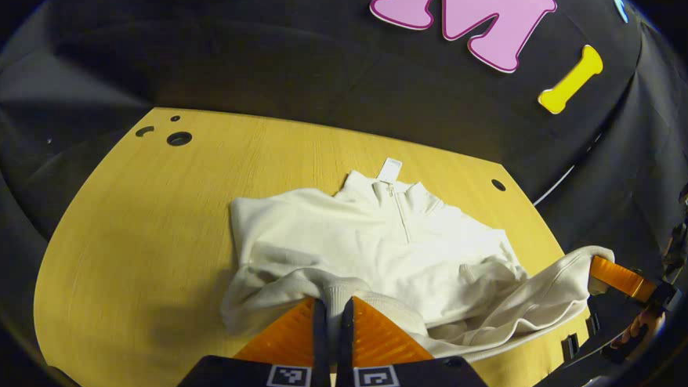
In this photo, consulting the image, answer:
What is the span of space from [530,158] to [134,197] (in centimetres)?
104.7

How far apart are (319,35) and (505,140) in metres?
0.59

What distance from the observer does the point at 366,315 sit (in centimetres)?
11.2

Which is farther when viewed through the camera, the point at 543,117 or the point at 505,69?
the point at 543,117

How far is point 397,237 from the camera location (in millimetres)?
395

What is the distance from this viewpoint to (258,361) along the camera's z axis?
2.52 inches

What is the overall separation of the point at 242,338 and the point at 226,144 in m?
0.40

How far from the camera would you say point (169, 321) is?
0.664 feet

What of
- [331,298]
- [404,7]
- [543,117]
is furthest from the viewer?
[543,117]

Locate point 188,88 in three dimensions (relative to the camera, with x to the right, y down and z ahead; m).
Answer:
(-0.346, -0.267, 0.438)

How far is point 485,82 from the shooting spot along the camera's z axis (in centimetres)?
42.9

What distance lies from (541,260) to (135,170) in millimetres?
927

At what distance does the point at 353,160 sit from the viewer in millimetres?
535

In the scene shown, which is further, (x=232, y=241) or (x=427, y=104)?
(x=427, y=104)

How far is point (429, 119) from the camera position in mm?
572

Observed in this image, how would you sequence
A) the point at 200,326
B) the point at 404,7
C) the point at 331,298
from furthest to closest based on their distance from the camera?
the point at 404,7, the point at 200,326, the point at 331,298

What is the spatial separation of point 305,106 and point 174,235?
407 millimetres

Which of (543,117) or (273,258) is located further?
(543,117)

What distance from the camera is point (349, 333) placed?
0.10 meters

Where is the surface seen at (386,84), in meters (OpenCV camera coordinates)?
(0.093, -0.264, 0.484)

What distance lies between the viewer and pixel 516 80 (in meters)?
0.40

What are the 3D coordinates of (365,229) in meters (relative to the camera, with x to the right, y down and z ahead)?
(0.034, 0.066, 0.393)

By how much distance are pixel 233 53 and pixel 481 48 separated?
47.9 centimetres
